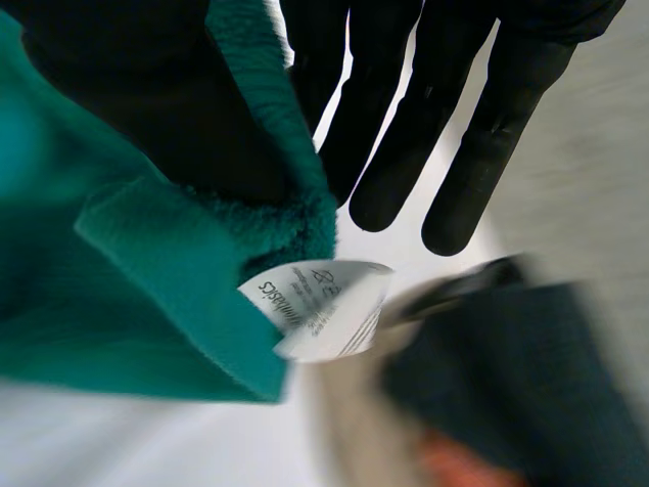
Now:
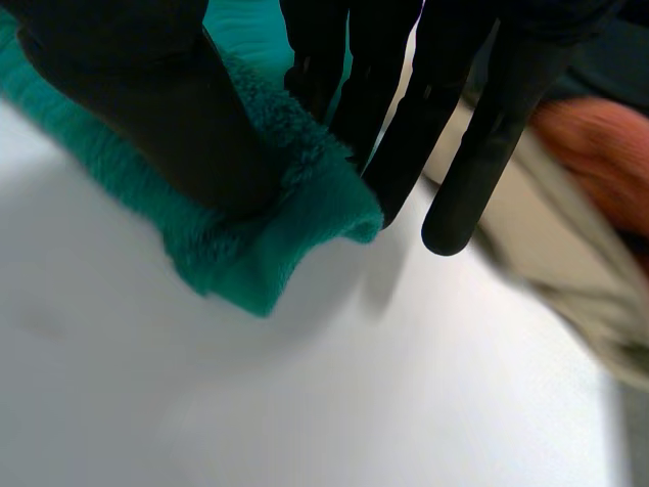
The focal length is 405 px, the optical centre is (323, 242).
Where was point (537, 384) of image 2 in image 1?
out of view
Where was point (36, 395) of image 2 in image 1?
out of view
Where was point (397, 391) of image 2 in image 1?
out of view
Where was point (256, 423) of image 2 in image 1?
out of view
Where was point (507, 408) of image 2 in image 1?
out of view
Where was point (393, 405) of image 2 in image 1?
out of view
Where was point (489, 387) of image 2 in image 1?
out of view
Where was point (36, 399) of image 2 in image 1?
out of view
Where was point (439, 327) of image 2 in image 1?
out of view
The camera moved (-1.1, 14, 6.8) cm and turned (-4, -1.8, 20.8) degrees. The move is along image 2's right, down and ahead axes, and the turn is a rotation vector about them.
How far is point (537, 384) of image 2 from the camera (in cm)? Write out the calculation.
Match in image 1: out of view, so can't triangulate
Depth ≈ 18.6 cm
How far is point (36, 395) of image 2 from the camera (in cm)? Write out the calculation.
Match in image 1: out of view, so can't triangulate
Depth ≈ 9.2 cm
